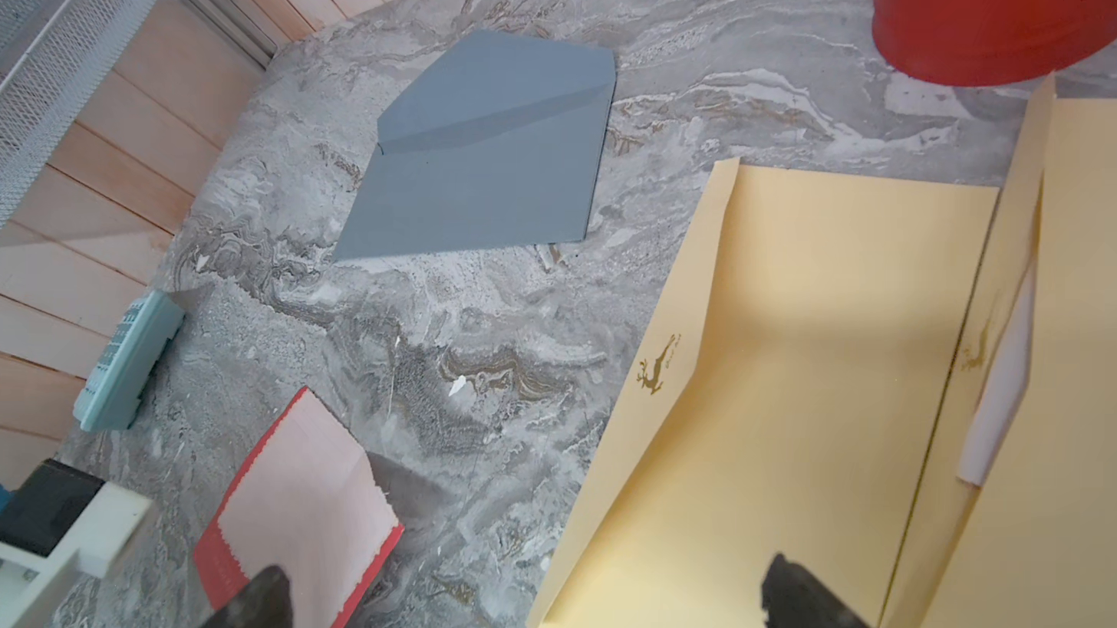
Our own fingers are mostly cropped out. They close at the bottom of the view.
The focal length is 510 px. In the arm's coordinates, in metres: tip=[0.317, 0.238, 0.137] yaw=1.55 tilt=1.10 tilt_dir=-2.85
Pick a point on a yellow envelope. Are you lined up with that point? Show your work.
Yellow envelope: at (769, 367)
Spot straight below the gripper: (711, 619)
Gap right in the image ≈ 0.037 m
Gap up in the image ≈ 0.085 m
Image right, in the arm's axes = (cos(yaw), sin(yaw)) = (cos(1.55), sin(1.55)) = (0.021, 1.000)
Image up, in the arm's axes = (-sin(yaw), cos(yaw)) = (-1.000, 0.021)
Move = gap right · image right + gap up · image up = 0.037 · (0.021, 1.000) + 0.085 · (-1.000, 0.021) = (-0.084, 0.039) m
Goal = tip + move = (0.317, 0.238) + (-0.084, 0.039) = (0.233, 0.277) m
Distance to move = √((-0.084)² + 0.039²) = 0.093 m
Lined up (within 0.02 m)? 0.093 ≥ 0.02, so no
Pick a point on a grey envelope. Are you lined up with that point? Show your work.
Grey envelope: at (490, 168)
Spot straight below the gripper: (711, 619)
Gap right in the image ≈ -0.109 m
Gap up in the image ≈ 0.257 m
Image right, in the arm's axes = (cos(yaw), sin(yaw)) = (cos(1.55), sin(1.55)) = (0.021, 1.000)
Image up, in the arm's axes = (-sin(yaw), cos(yaw)) = (-1.000, 0.021)
Move = gap right · image right + gap up · image up = -0.109 · (0.021, 1.000) + 0.257 · (-1.000, 0.021) = (-0.259, -0.104) m
Goal = tip + move = (0.317, 0.238) + (-0.259, -0.104) = (0.058, 0.134) m
Distance to move = √((-0.259)² + (-0.104)²) = 0.279 m
Lined up (within 0.02 m)? 0.279 ≥ 0.02, so no
